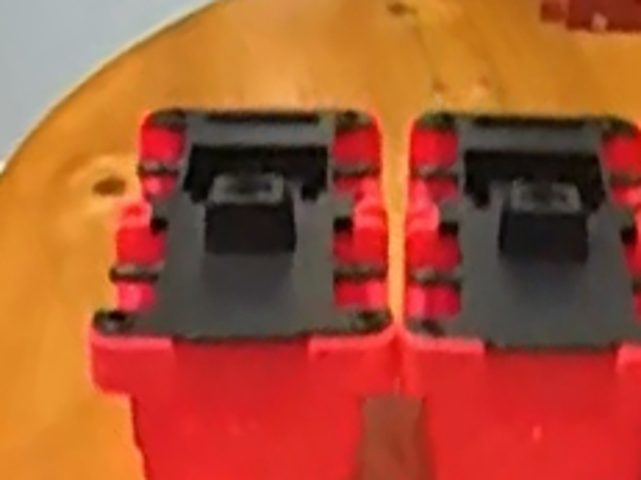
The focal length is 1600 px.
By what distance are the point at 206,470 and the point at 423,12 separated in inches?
20.52

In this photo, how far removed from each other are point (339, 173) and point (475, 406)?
11.6 cm

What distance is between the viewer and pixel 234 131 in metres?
0.54

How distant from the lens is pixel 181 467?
45.7 centimetres

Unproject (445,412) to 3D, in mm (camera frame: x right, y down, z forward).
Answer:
(34, 47, 436)

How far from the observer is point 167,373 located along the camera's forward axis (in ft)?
1.40

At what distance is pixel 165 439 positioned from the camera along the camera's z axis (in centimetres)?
44.8

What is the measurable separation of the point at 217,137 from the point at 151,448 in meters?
0.12

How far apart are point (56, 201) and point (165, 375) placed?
28.1 centimetres

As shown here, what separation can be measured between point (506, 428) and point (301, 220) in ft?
0.28

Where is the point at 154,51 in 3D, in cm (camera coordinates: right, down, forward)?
(-8.9, -10.2, 87.9)

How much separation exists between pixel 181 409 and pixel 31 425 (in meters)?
0.13

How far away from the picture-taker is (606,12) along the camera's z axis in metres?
0.86

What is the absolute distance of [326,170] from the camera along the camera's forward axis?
1.696 feet

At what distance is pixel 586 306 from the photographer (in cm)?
45.9

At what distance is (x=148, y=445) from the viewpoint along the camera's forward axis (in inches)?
17.68

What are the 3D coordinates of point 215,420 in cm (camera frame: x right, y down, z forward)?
(-2.9, 4.9, 44.4)

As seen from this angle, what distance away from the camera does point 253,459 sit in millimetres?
458
